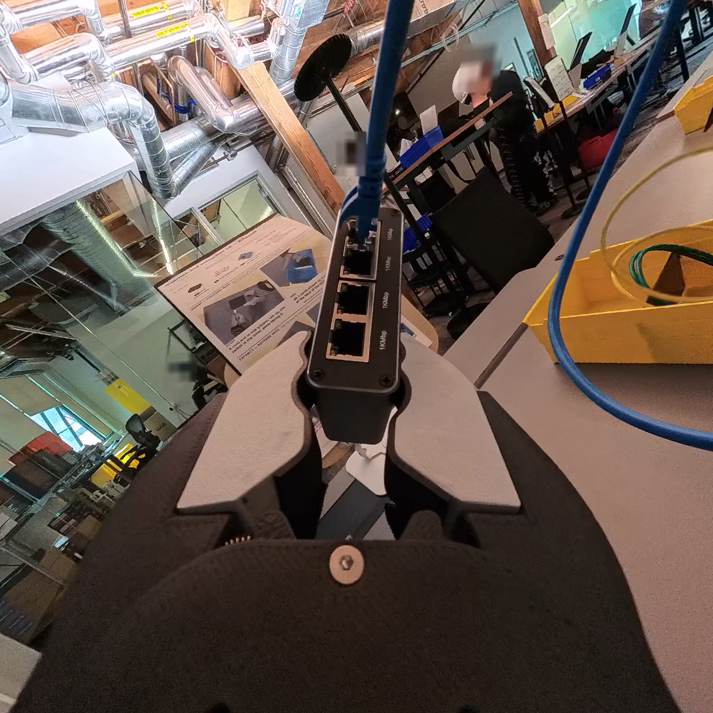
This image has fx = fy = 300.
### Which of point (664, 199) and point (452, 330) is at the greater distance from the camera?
point (452, 330)

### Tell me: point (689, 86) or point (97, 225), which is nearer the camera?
point (689, 86)

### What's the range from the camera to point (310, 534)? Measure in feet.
around 1.8 feet

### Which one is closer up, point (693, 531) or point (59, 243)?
point (693, 531)

